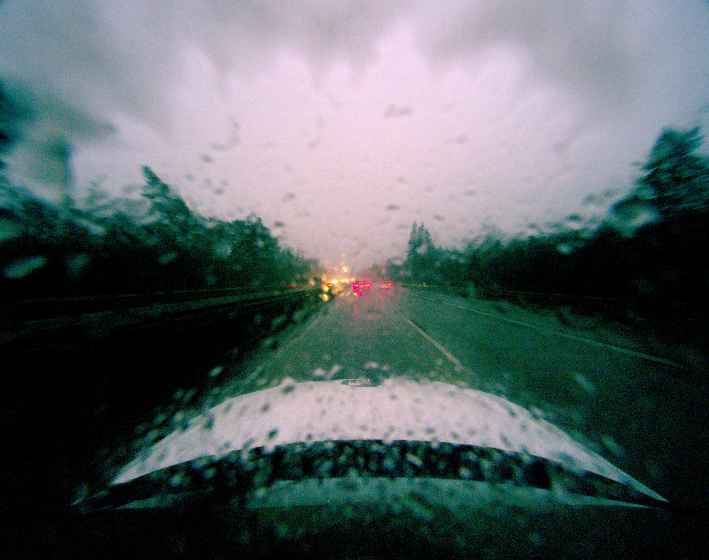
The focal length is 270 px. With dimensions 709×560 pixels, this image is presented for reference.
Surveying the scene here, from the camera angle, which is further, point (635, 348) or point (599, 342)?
point (599, 342)

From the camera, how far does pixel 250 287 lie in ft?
31.2

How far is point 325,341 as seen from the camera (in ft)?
21.7

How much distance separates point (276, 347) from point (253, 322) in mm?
3035

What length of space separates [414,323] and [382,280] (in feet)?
107

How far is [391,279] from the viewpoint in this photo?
41.6m

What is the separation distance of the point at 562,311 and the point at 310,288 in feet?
51.8

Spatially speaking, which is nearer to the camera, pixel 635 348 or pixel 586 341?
pixel 635 348

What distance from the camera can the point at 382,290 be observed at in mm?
41451

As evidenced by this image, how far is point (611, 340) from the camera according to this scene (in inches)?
247

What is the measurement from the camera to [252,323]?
8423 millimetres

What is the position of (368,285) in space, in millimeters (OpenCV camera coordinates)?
(903, 740, 27132)

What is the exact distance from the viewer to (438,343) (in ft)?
20.7

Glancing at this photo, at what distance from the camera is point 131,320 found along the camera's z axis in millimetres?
4796

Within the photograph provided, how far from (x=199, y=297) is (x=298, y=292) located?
10543 millimetres

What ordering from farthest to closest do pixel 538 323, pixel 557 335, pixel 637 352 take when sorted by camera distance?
pixel 538 323
pixel 557 335
pixel 637 352

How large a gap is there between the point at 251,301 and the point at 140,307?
514 cm

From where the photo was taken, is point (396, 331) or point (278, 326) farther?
point (278, 326)

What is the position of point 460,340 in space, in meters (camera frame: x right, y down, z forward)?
(2.55, 1.55, 6.70)

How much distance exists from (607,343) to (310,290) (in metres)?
17.5

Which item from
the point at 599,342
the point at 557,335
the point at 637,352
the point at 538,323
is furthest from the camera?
the point at 538,323

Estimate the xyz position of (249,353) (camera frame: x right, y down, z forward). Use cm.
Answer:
(-237, 159, 570)

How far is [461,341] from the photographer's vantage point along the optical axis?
260 inches
